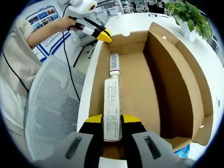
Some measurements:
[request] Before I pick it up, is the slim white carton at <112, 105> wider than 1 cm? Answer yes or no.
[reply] yes
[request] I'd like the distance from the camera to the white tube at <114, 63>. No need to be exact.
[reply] ~22 cm
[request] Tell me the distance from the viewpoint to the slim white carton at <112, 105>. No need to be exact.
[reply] ~12 cm
